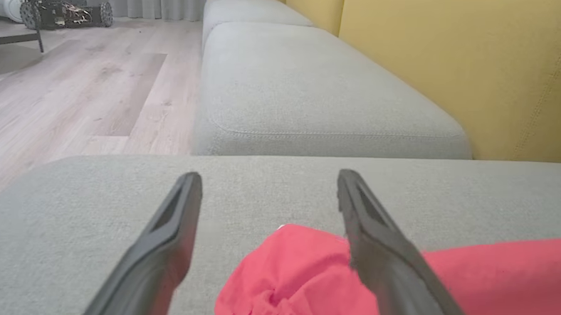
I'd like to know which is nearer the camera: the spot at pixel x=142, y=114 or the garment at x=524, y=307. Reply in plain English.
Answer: From the camera's viewpoint, the closer of the spot at pixel x=142, y=114 and the garment at x=524, y=307 is the garment at x=524, y=307.
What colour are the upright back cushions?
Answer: Mustard yellow
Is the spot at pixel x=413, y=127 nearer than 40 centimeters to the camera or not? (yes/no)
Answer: no
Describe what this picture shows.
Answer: Two dark gripper fingers reach over a crumpled reddish-pink cloth lying on a grey sofa, with a wooden floor and a wheeled device in the background.
